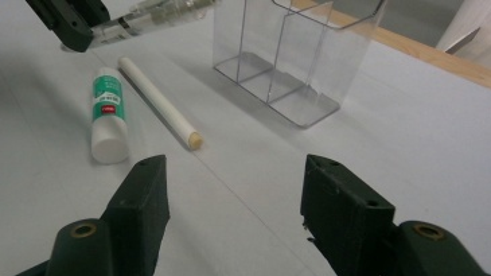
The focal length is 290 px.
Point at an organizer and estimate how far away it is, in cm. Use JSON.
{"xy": [289, 45], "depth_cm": 21.7}
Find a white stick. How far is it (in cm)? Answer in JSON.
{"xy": [183, 128], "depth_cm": 22.7}
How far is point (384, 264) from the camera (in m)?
0.070
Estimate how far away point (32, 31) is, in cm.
35.5
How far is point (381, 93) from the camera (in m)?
0.288
